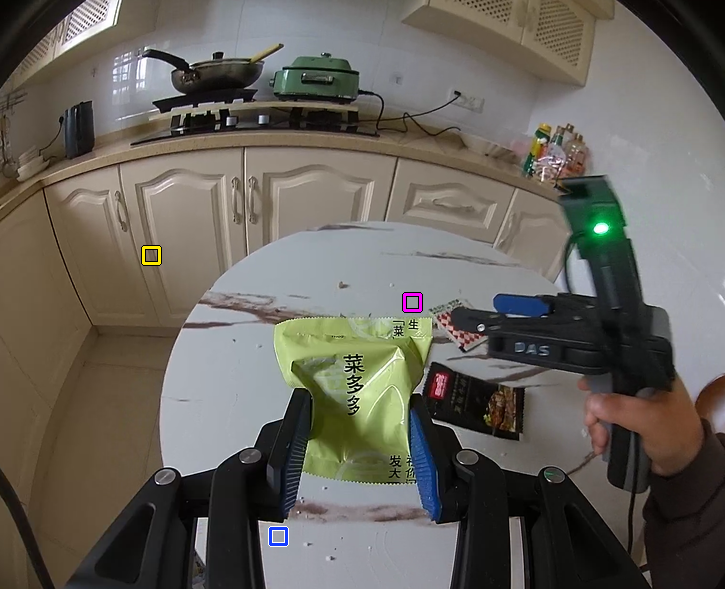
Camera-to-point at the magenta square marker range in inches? 12.6 inches
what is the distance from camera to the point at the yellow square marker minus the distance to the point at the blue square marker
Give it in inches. 25.9 inches
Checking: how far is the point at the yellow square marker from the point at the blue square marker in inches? 37.7 inches
